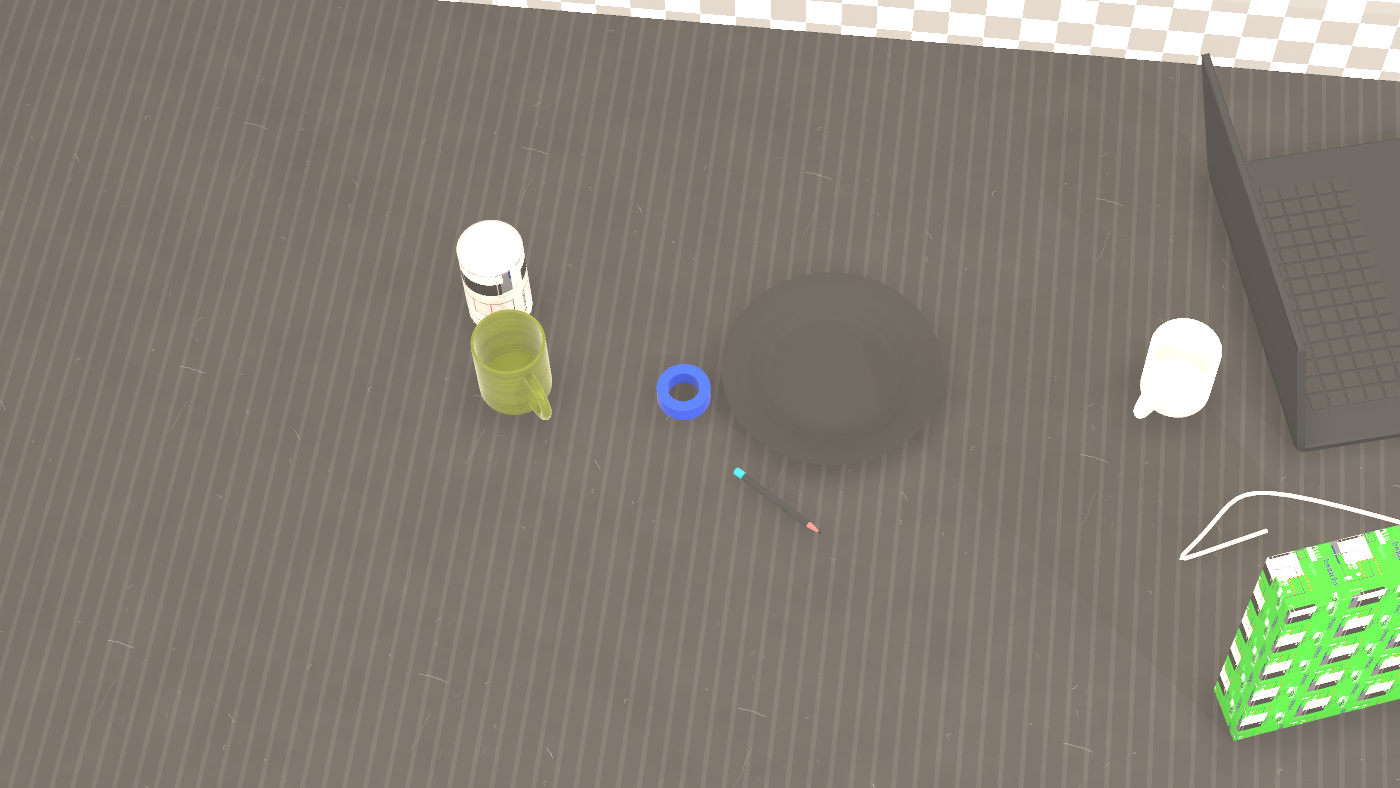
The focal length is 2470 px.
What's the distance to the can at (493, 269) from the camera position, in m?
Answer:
approx. 2.43 meters
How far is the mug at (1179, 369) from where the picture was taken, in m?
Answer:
approx. 2.49 meters
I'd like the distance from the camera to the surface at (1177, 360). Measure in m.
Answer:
approx. 2.49 meters
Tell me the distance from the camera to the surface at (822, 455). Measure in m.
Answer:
approx. 2.44 meters
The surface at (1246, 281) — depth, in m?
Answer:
approx. 2.51 meters
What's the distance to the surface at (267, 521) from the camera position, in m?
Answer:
approx. 2.44 meters
